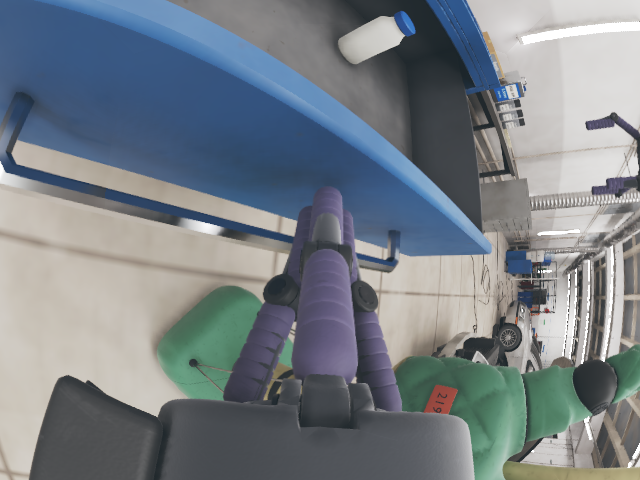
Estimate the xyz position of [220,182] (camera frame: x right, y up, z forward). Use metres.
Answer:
(-0.062, 0.036, 0.161)

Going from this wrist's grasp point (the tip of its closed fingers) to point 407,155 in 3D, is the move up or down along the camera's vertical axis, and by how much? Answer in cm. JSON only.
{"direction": "up", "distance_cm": 12.8}

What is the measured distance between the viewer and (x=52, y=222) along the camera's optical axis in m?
0.580

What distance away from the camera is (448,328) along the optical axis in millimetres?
2928

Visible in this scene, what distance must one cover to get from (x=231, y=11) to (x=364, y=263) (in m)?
0.265

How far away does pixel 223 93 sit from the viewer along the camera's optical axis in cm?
7.7

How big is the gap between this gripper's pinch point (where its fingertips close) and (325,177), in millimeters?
27

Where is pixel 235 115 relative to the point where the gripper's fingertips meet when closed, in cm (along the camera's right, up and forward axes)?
(-3.3, 3.7, -4.1)

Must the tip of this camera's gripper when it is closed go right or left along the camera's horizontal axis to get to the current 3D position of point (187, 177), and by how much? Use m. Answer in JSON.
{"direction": "left", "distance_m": 0.085}

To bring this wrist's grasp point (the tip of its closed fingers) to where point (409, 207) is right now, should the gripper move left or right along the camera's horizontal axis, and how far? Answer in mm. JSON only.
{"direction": "right", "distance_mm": 57}

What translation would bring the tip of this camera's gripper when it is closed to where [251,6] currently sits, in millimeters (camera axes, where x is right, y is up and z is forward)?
(-73, 233, 76)

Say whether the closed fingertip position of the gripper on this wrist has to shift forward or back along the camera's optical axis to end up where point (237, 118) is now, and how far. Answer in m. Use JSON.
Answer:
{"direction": "back", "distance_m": 0.039}

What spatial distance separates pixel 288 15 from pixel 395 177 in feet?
0.865

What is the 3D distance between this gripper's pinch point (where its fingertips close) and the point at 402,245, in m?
0.212

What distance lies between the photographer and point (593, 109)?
1.641 meters

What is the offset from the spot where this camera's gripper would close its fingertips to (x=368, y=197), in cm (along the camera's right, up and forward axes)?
(2.7, 1.8, 3.6)

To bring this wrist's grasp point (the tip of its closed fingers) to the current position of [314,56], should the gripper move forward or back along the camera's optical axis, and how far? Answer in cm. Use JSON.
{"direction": "forward", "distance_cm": 13.9}

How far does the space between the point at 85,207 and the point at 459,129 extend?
455 millimetres

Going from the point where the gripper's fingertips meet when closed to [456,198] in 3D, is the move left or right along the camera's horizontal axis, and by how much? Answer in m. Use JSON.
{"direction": "right", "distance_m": 0.195}

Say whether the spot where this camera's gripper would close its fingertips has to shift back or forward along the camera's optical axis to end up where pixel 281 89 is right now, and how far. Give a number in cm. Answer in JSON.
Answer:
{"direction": "back", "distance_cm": 5.3}
